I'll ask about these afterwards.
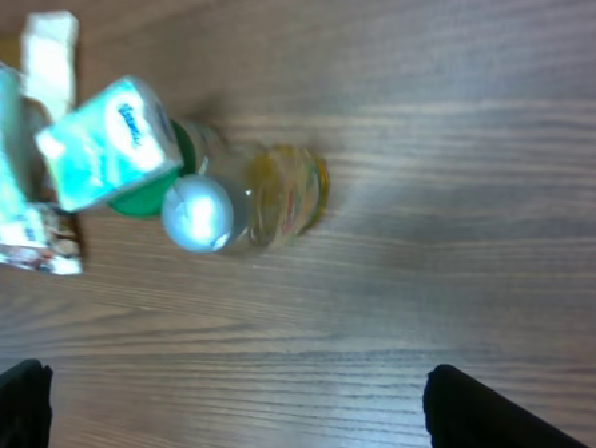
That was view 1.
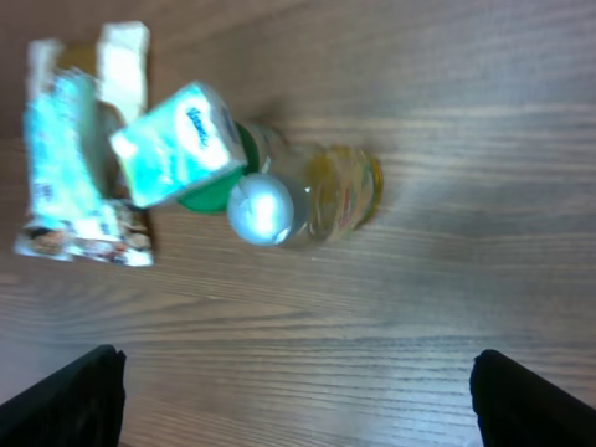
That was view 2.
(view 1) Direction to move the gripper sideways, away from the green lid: right.
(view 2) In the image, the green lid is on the left.
